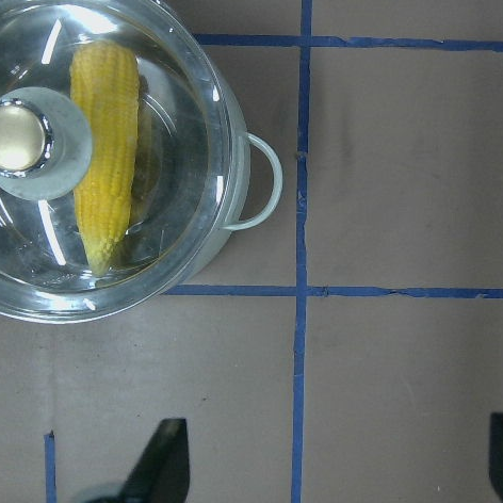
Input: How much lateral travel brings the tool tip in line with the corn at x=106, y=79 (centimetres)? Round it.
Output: 16 centimetres to the left
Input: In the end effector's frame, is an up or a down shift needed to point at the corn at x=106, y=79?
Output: up
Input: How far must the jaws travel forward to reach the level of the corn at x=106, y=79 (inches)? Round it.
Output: about 9 inches
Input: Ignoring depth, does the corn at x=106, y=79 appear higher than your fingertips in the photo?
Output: yes
